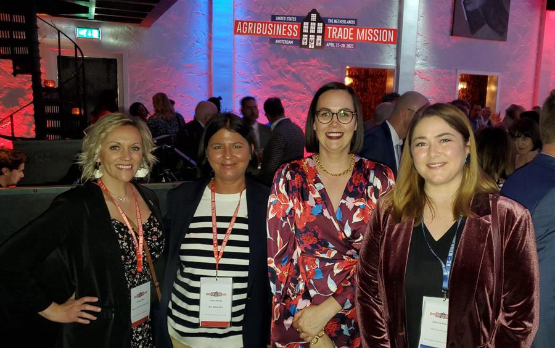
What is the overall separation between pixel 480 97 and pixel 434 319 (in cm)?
1131

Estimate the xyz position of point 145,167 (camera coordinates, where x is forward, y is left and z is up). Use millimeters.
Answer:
(2152, 660, 32)

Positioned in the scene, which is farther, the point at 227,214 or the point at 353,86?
the point at 353,86

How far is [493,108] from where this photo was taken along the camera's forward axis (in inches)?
440

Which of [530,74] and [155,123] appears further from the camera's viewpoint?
[530,74]

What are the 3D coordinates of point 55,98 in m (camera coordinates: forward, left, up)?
(8.04, 4.15, 1.41)

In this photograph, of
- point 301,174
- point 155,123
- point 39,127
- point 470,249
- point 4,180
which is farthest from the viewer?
point 39,127

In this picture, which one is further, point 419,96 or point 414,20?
point 414,20

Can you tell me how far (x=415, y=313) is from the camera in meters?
1.56

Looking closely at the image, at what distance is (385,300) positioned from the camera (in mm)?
1627

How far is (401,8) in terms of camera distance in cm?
1007

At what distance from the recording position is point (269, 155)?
16.5 ft

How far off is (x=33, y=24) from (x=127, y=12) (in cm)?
161

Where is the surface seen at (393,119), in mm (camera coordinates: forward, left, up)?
(3953, -1066, 500)

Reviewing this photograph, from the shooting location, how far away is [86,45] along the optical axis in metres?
8.66

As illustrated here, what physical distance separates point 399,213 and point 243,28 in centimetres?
830

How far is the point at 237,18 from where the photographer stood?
920 cm

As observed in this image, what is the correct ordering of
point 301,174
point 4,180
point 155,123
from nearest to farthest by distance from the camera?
1. point 301,174
2. point 4,180
3. point 155,123

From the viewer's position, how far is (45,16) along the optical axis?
8.31 m

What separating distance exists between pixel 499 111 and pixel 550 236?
1073cm

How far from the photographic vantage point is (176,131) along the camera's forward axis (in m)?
6.64

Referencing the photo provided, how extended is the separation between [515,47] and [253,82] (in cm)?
697

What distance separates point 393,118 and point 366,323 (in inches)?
103
